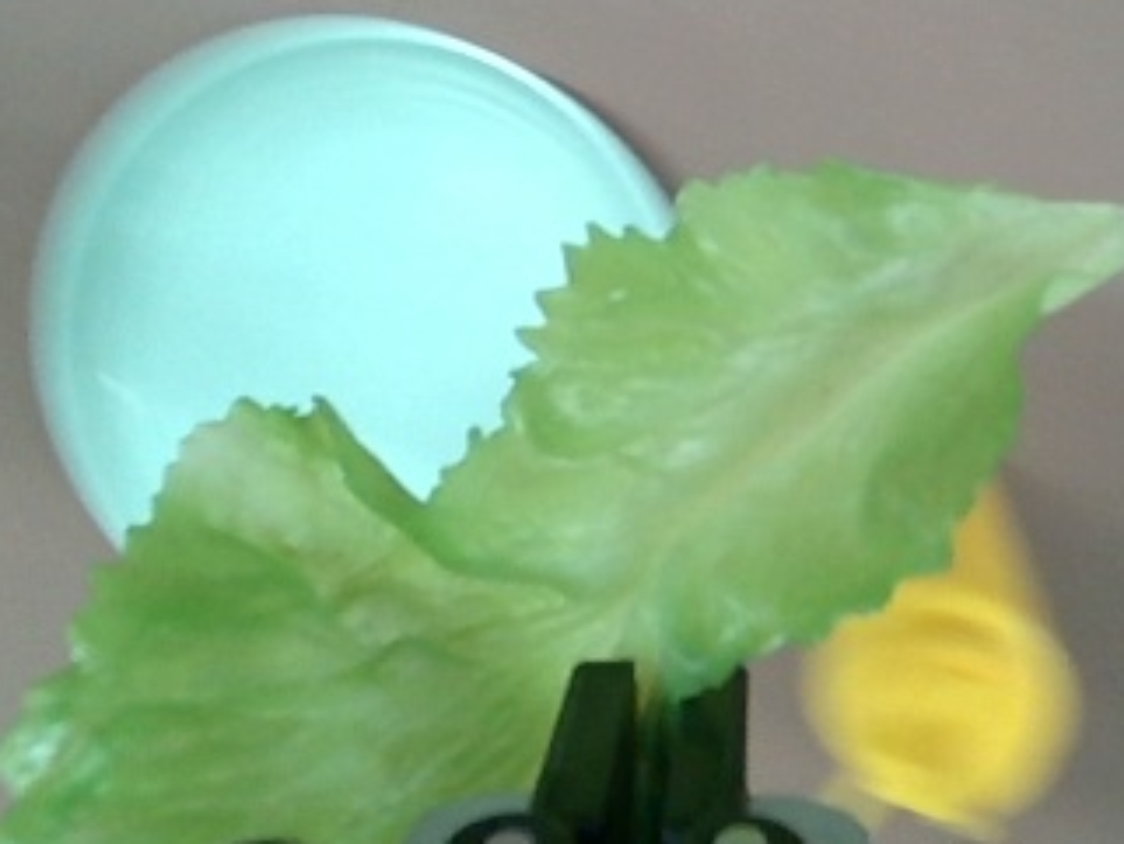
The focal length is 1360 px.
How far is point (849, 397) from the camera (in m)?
0.165
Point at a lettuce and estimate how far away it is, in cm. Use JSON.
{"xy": [751, 432], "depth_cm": 16.5}
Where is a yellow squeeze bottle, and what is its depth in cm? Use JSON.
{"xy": [943, 695], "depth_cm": 26.8}
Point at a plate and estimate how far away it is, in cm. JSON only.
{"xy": [330, 204], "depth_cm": 40.7}
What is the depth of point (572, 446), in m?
0.164
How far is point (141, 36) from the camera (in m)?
0.410
